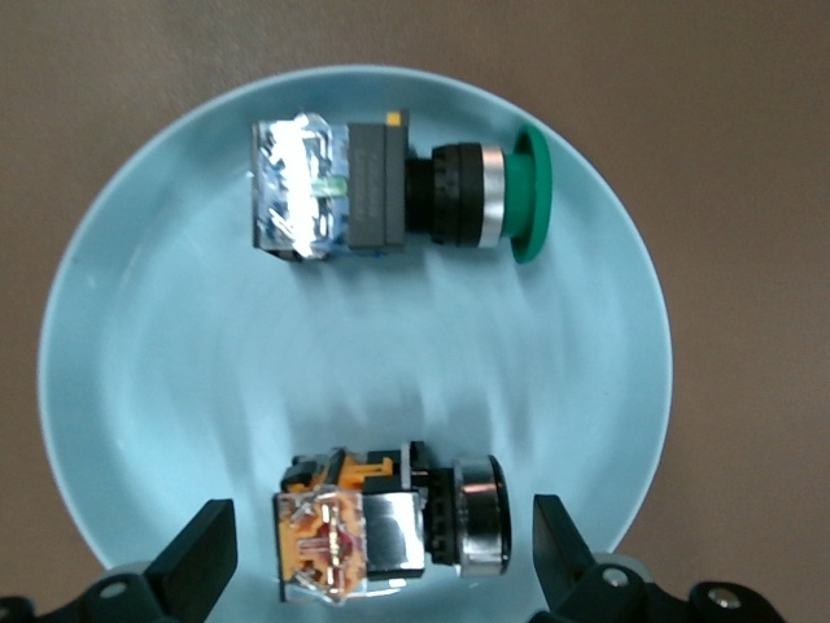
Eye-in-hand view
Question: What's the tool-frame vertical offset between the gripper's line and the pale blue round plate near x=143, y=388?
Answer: Jog 40 mm up.

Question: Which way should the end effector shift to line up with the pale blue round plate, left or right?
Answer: Left, judging by the image.

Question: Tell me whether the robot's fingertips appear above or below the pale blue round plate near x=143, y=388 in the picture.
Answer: The robot's fingertips appear below the pale blue round plate near x=143, y=388 in the picture.

